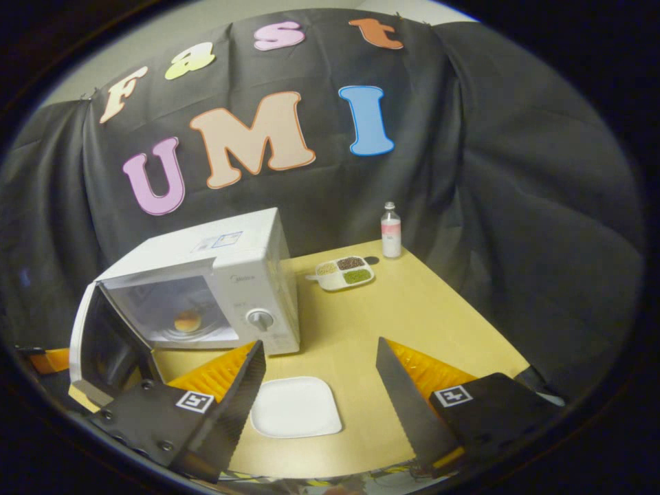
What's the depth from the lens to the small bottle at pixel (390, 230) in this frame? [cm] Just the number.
64.0

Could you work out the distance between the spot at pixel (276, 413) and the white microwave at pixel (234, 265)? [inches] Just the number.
11.7

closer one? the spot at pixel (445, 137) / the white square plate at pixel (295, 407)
white square plate at pixel (295, 407)

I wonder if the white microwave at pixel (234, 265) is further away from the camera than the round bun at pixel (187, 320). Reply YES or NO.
NO

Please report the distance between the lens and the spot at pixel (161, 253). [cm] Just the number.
35.8

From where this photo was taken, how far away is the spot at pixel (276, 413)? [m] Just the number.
0.262

